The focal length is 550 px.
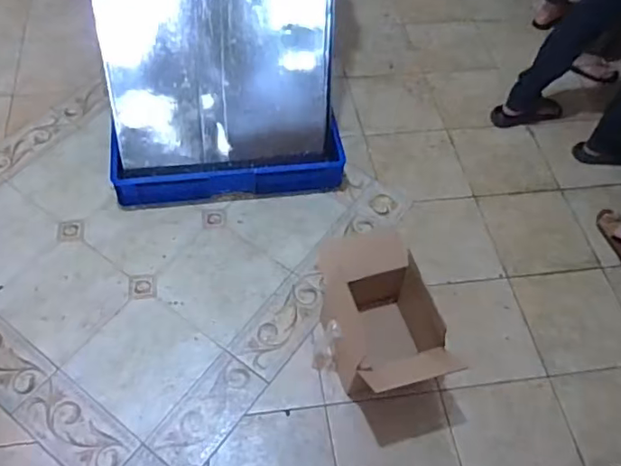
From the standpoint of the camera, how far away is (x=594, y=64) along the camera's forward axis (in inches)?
83.78

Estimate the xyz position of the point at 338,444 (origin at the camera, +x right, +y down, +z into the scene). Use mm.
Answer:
(66, 514, 1344)

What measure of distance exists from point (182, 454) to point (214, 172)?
80.3 centimetres

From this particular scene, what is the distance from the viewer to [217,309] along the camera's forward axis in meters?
1.520

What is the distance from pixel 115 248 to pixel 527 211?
126.8cm

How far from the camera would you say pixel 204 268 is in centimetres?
158.8

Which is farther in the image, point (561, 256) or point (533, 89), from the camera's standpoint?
point (533, 89)

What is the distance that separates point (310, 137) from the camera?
1687 millimetres

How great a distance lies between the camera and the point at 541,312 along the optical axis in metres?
1.595

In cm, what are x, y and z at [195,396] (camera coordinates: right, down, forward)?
(-28.9, 41.0, 137.0)

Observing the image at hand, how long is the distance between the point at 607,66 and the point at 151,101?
168.9cm

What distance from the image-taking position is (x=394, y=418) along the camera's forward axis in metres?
1.384

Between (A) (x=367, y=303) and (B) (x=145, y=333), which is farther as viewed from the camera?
(B) (x=145, y=333)

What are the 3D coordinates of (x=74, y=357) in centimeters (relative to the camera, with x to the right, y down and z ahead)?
(-61.1, 32.1, 140.1)

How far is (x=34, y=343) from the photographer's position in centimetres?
140.5

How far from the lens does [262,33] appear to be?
1497 mm

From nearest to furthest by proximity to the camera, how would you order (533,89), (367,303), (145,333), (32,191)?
(367,303) < (145,333) < (32,191) < (533,89)

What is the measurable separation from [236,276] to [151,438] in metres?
0.487

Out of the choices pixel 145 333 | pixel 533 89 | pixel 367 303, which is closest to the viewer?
pixel 367 303

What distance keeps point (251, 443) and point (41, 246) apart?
32.49 inches

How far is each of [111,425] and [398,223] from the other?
988 millimetres

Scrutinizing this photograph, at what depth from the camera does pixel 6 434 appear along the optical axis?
50.54 inches

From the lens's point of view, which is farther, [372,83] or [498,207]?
[372,83]
